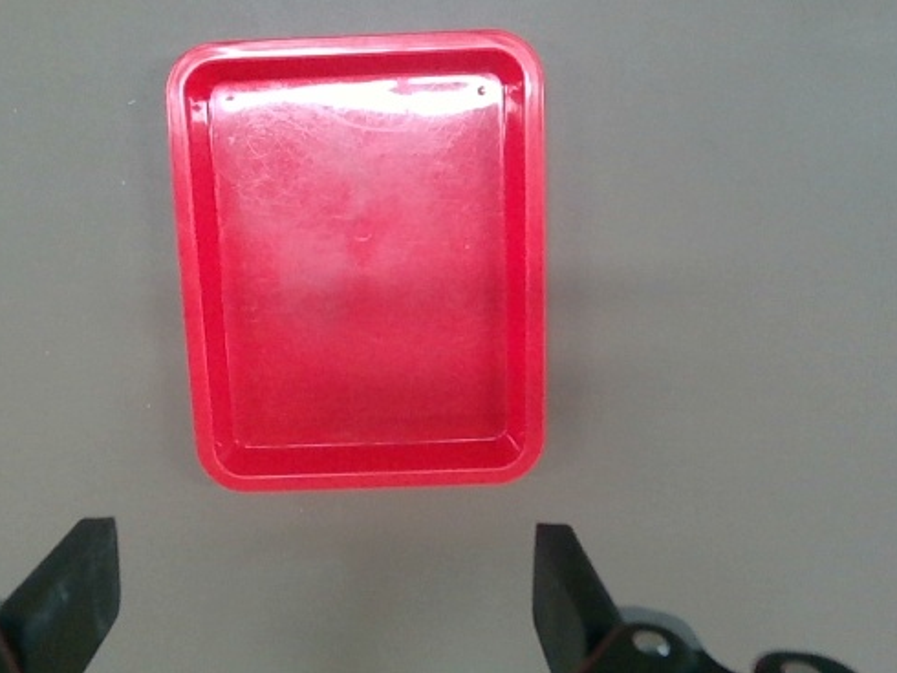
The width across the red tray near (361, 191) works out to 26 cm.
The depth of the red tray near (361, 191) is 53 cm.
